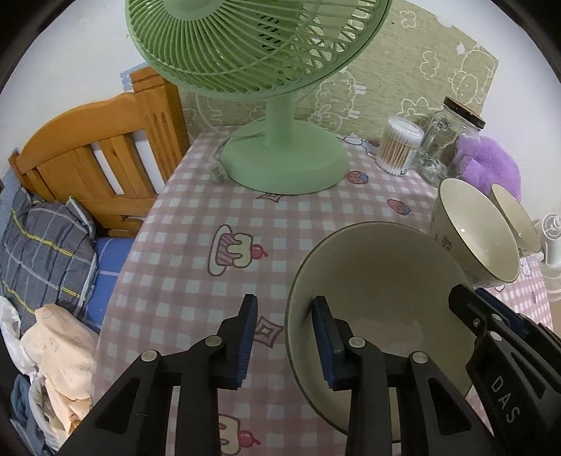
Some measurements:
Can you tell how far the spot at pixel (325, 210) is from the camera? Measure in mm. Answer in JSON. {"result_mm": 224}
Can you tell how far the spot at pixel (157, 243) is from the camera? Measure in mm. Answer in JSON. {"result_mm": 191}
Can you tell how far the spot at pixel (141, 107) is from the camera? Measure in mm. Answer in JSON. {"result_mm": 257}
